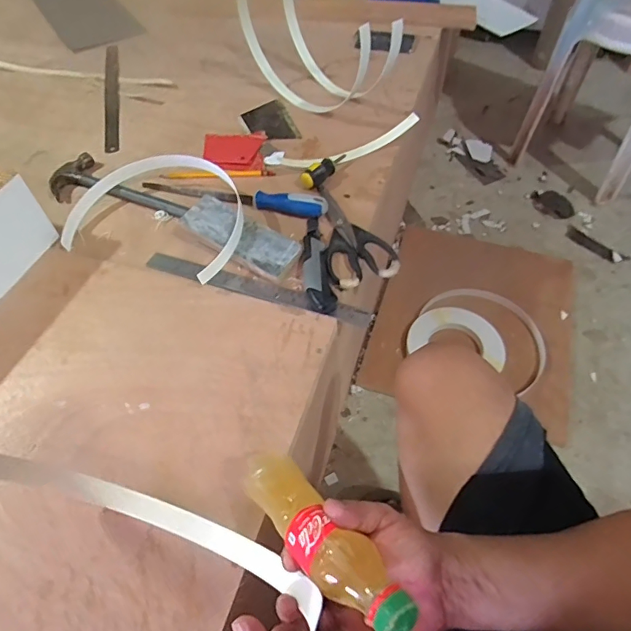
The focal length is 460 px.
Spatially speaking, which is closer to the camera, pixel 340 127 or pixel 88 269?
pixel 88 269

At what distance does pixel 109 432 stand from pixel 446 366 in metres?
0.38

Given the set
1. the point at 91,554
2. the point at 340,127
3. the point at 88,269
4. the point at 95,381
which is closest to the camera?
the point at 91,554

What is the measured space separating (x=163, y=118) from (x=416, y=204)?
69.7cm

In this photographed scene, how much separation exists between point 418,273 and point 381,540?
0.81 m

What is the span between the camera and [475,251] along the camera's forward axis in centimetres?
107.9

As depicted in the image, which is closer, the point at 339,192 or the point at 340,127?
the point at 339,192

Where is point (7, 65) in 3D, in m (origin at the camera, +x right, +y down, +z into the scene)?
(-0.661, -0.537, 0.972)

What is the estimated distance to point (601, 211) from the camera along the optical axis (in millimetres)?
1174

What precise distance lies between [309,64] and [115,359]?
70.3cm

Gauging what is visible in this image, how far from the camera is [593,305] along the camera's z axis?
3.456 feet

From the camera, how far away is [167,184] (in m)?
0.74

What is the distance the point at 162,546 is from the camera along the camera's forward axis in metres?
0.44

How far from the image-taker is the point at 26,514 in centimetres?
45.9

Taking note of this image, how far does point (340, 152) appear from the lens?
30.79 inches

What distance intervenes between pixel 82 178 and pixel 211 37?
0.51 metres

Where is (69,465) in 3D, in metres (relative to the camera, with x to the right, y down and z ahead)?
(-0.261, 0.159, 0.481)

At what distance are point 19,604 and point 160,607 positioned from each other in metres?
0.13

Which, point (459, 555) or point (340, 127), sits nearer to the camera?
point (459, 555)

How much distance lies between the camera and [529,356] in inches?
37.14

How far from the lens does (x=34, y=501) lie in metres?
0.47

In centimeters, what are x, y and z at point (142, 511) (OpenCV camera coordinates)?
(-17.2, 19.5, 45.2)

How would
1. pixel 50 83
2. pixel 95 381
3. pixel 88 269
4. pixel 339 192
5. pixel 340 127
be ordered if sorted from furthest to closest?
pixel 50 83 → pixel 340 127 → pixel 339 192 → pixel 88 269 → pixel 95 381
